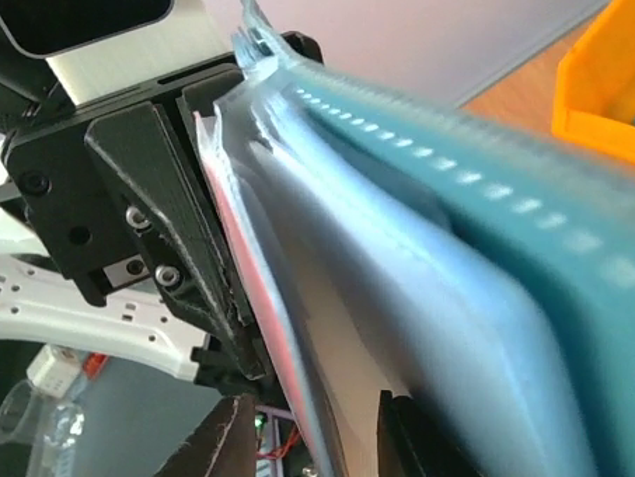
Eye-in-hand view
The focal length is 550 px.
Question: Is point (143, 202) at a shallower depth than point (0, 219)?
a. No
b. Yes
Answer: b.

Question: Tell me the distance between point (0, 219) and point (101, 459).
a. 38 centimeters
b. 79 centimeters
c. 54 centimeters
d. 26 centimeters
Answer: c.

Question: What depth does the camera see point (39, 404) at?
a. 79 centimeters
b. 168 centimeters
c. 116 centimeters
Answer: a.

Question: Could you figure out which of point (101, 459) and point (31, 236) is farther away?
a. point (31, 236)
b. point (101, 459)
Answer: b.

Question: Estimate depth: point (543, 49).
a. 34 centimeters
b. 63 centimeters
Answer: b.

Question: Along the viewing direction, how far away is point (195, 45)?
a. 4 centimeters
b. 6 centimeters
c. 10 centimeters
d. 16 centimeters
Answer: d.

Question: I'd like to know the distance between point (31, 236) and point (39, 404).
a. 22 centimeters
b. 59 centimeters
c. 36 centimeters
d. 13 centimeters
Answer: b.

